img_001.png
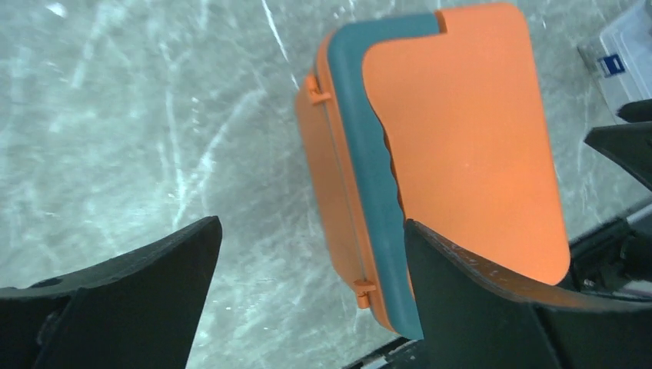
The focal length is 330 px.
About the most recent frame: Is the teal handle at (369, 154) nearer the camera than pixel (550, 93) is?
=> yes
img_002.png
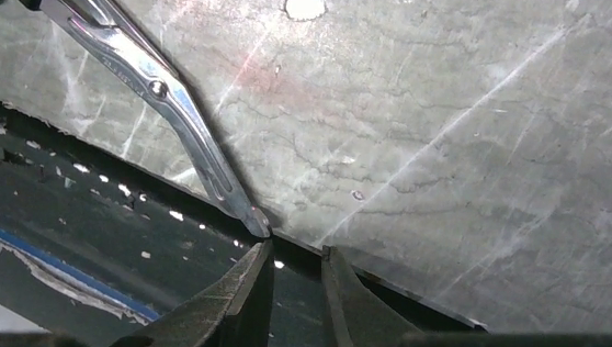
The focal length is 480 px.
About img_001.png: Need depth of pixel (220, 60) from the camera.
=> ~12.9 inches
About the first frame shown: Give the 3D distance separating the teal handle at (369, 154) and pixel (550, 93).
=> ~14.3 inches
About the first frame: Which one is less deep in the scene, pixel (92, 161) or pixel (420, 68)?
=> pixel (420, 68)
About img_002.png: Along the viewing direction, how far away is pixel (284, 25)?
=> ~4.9 inches
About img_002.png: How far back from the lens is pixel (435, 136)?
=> ~4.8 inches
